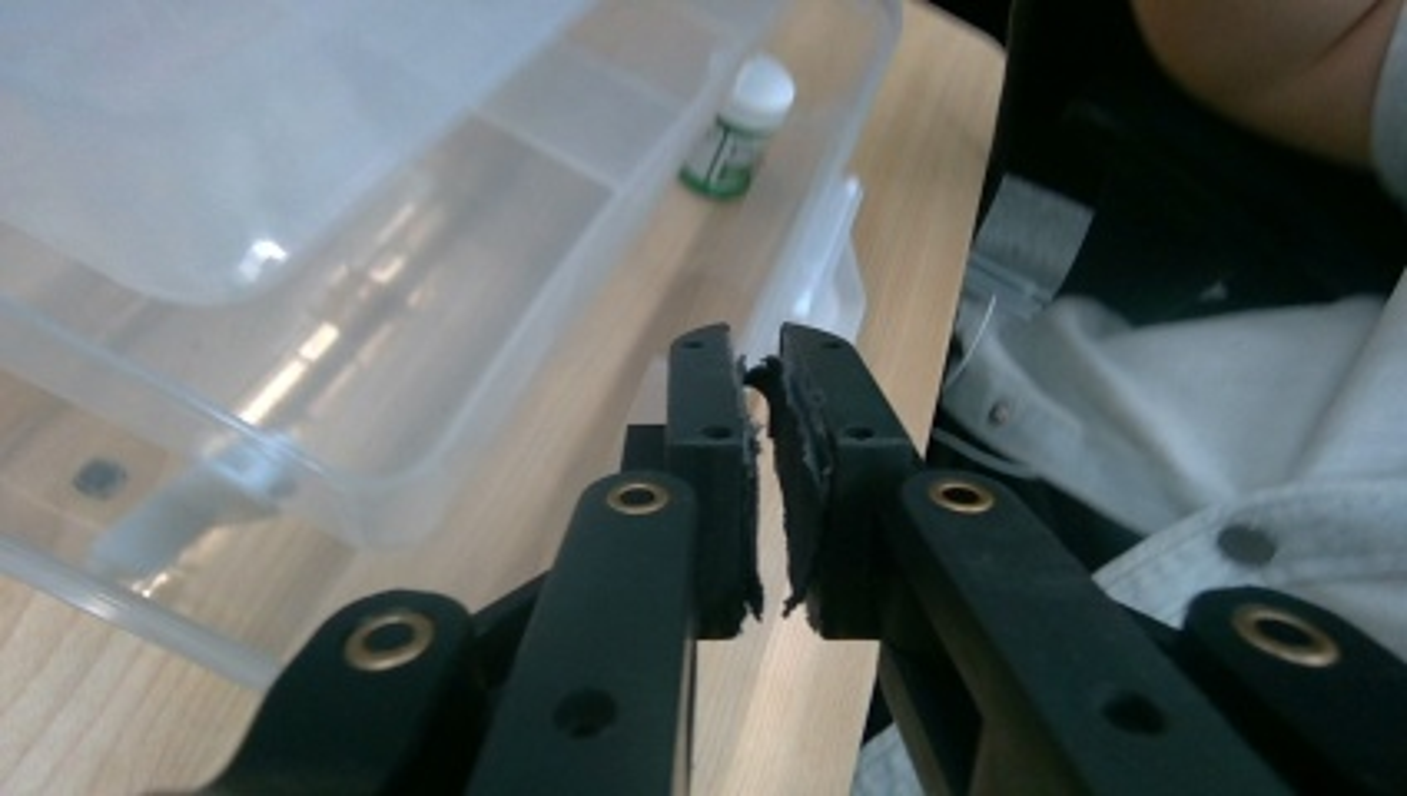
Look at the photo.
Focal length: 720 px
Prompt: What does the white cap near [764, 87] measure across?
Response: roughly 2.4cm

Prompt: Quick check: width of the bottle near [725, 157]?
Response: roughly 2.3cm

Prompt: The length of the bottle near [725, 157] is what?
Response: roughly 6.4cm

